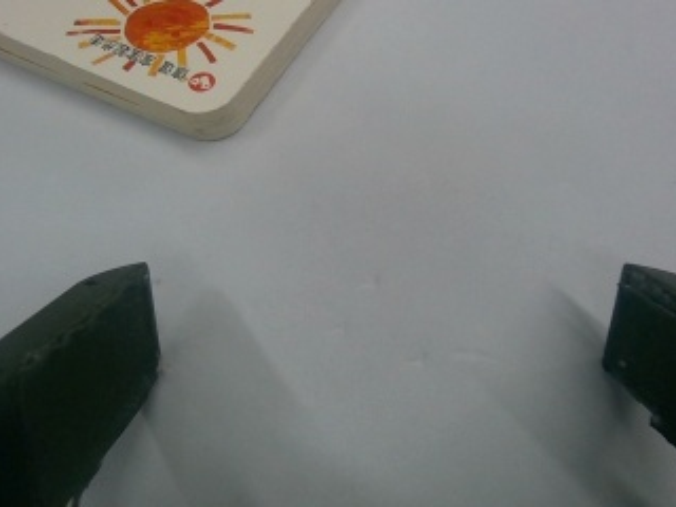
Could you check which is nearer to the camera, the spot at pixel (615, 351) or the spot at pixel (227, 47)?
spot at pixel (615, 351)
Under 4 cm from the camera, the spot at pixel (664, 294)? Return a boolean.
false
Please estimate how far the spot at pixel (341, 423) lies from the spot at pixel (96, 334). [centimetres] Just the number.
4.8
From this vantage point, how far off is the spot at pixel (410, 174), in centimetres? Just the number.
11.7
